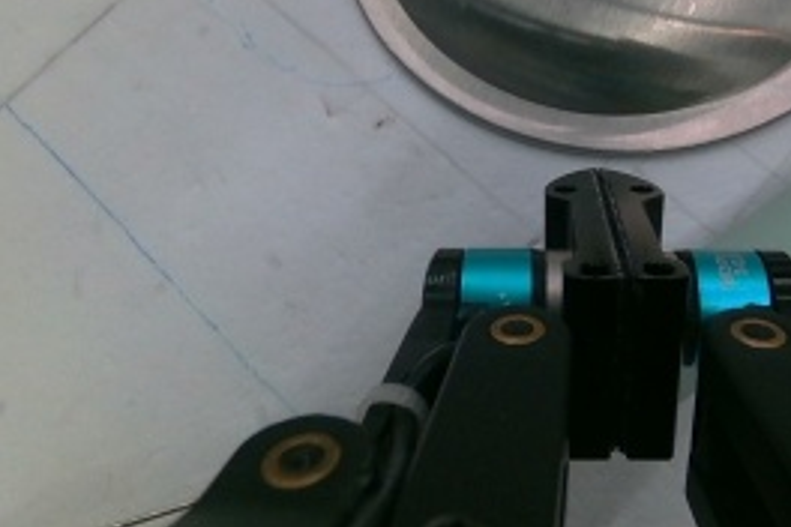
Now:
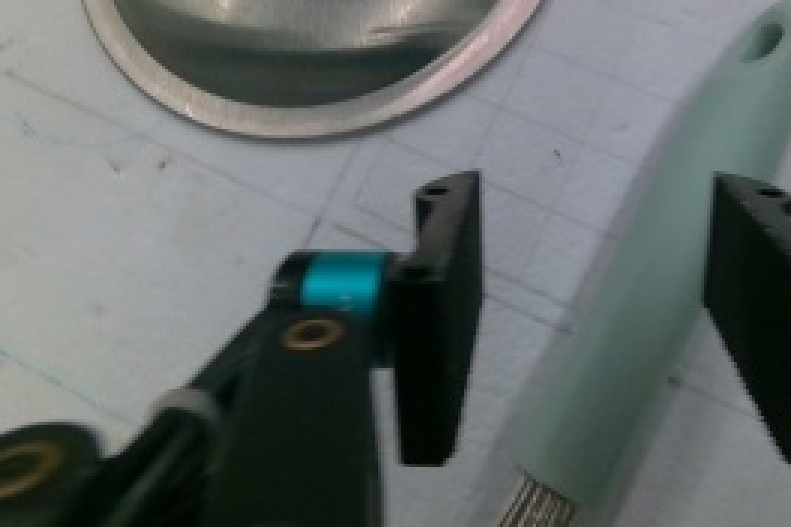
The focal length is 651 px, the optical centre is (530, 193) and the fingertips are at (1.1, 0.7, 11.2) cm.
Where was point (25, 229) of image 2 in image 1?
[221, 148]
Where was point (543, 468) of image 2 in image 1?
out of view
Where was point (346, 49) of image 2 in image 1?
[592, 53]
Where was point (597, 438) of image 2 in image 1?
out of view
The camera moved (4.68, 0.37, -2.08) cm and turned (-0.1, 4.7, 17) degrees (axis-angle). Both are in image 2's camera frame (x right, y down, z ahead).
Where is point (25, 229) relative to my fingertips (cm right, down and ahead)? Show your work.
Match in image 1: (221, 148)
Lens distortion: small
Without the rotation = (221, 148) rotated by (0.1, -4.7, -17) degrees = (154, 249)
Shift in x = 154 - 25 = 129 px
Pixels from centre = 154 - 530 = -376 px
Depth = (focal length × move right - pixels from centre × move ahead) / shift = (651 × 4.68 - (-376) × (-2.08)) / 129 = (3046.68 - 782.08) / 129 = 2264.6 / 129 = 17.6 cm
Right of the camera = (x - centre x) × depth / focal length = (25 - 530) × 17.6 / 651 = -13.7 cm
Down from the camera = (y - centre y) × depth / focal length = (229 - 193) × 17.6 / 651 = 1.0 cm
From the fingertips = (right, down, depth) - fingertips = (-13.7, 1.0, 17.6) - (1.1, 0.7, 11.2) = (-14.8, 0.3, 6.4) cm
Between the fingers? no
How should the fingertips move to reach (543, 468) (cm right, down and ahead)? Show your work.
Match in image 1: out of view, so can't triangulate
Depth by eye ≈ 13.5 cm
Right of the camera = (x - centre x) × depth / focal length = (543 - 530) × 13.5 / 651 = 0.3 cm
Down from the camera = (y - centre y) × depth / focal length = (468 - 193) × 13.5 / 651 = 5.7 cm
From the fingertips = (right, down, depth) - fingertips = (0.3, 5.7, 13.5) - (1.1, 0.7, 11.2) = (-0.8, 5.0, 2.3) cm
Between the fingers? no
